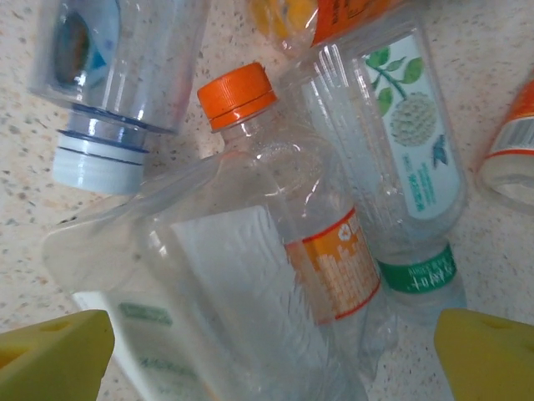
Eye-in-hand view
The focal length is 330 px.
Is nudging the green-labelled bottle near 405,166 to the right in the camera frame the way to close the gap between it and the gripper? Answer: no
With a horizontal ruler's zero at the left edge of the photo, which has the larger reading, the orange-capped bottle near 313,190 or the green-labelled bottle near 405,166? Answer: the green-labelled bottle
